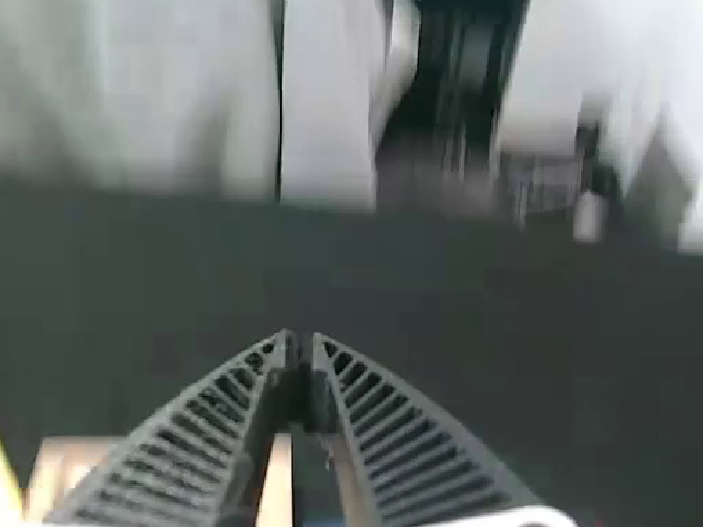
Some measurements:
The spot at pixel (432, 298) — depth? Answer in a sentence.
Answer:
Its depth is about 37.8 cm.
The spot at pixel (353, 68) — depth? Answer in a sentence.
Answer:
Its depth is about 53.0 cm.
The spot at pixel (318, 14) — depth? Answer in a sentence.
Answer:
Its depth is about 49.1 cm.
